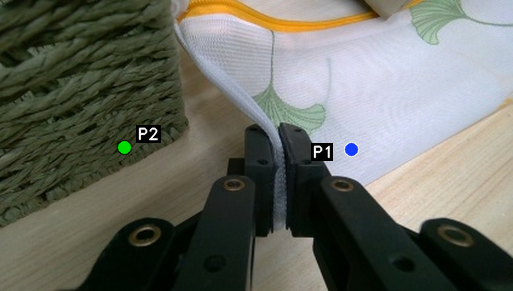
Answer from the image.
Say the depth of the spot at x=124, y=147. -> roughly 9.8 cm
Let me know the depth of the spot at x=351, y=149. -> roughly 11.4 cm
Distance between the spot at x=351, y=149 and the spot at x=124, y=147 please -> roughly 9.2 cm
